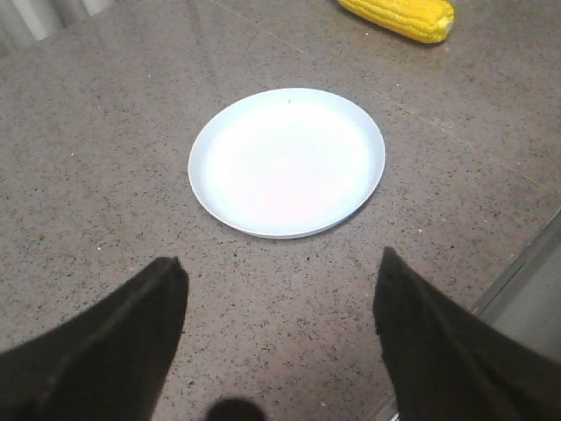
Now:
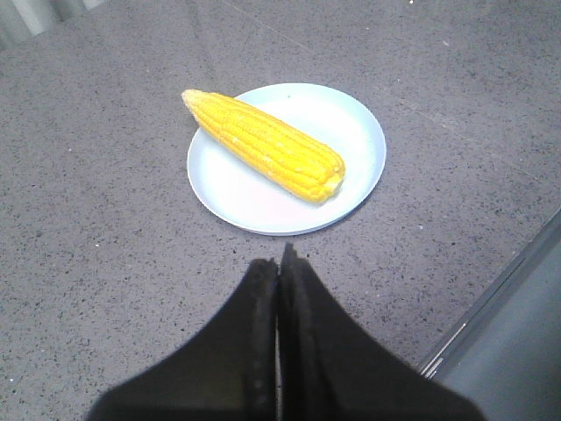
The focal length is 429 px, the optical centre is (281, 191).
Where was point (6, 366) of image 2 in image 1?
hidden
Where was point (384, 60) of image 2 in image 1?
[383, 65]
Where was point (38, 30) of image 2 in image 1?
[41, 35]
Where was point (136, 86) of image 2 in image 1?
[138, 91]
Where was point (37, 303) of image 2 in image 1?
[39, 306]
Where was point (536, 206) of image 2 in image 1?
[535, 209]
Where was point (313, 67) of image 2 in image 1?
[313, 72]
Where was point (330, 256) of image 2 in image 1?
[330, 259]
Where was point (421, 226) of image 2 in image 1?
[420, 230]
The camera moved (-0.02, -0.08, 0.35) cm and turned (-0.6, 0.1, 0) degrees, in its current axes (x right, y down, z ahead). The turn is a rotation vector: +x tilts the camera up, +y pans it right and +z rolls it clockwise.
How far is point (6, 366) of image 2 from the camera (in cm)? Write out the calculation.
In image 1: hidden, so can't triangulate
Estimated depth ≈ 32.1 cm
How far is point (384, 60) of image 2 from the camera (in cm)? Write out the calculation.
In image 1: (383, 65)
Lens distortion: small
Corrected for the turn = (383, 65) rotated by (0.6, -0.1, 0) degrees = (383, 60)
Shift in x = 383 - 384 = -1 px, too small to triangulate
Estimated depth ≈ 49.4 cm
